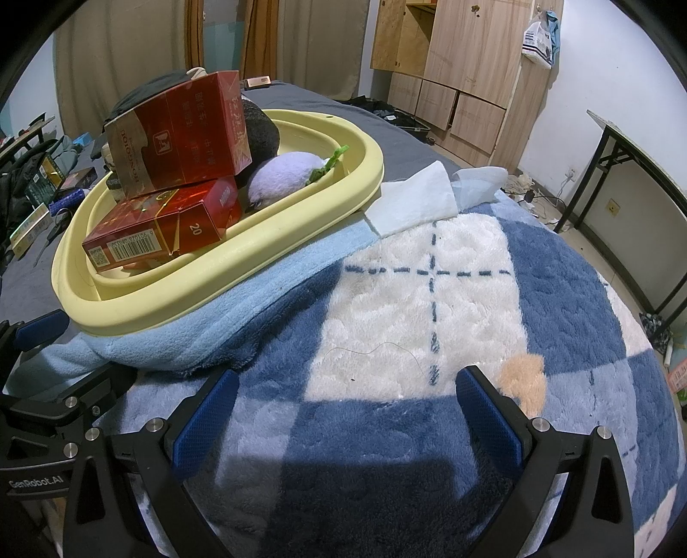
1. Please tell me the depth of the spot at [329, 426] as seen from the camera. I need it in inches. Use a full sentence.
Along the camera's viewing axis, the spot at [329, 426] is 3.5 inches out.
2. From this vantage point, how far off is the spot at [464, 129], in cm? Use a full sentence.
The depth of the spot at [464, 129] is 135.6 centimetres.
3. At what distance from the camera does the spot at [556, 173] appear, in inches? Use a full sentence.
In camera coordinates, the spot at [556, 173] has a depth of 48.8 inches.
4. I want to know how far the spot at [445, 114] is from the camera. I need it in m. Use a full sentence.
From the lens, the spot at [445, 114] is about 1.396 metres away.
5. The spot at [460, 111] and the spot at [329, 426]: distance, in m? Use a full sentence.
The distance of the spot at [460, 111] from the spot at [329, 426] is about 1.872 metres.
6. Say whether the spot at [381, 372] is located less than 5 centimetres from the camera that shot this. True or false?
False
